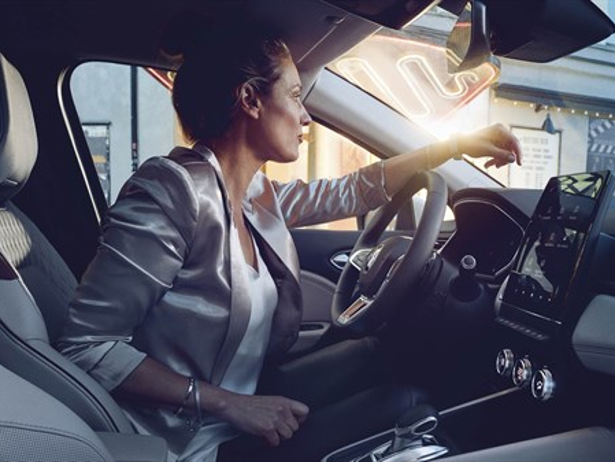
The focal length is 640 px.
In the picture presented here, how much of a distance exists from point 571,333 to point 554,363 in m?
0.08

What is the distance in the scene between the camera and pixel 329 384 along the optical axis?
1.48 metres

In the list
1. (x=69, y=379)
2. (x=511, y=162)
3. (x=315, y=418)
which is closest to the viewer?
(x=69, y=379)

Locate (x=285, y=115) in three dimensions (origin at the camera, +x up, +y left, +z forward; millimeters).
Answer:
(239, 45, 1333)

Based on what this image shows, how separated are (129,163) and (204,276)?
2.29 metres

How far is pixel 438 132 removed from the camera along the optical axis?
2.21 meters

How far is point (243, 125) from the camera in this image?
1326 millimetres

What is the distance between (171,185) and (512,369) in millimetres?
777

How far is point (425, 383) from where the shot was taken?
1.48 metres

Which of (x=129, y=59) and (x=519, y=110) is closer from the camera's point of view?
(x=129, y=59)

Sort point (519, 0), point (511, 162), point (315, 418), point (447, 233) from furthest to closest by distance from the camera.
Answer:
point (447, 233)
point (511, 162)
point (315, 418)
point (519, 0)

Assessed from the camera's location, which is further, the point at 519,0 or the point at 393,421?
the point at 393,421

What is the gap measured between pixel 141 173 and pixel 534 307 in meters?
0.78

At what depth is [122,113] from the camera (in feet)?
17.1

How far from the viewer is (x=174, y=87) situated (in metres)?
1.37

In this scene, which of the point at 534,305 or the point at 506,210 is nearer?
the point at 534,305

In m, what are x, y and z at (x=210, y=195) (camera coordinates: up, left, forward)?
(0.07, 0.18, 1.18)

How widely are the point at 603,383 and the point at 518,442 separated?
202 mm

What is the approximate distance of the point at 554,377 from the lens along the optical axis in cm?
120

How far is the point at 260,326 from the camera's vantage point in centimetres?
128

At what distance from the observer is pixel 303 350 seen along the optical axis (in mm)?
2161

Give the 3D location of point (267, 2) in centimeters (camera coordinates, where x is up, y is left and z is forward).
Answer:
(54, 9, 152)

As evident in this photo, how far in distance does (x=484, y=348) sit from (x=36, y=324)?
945mm
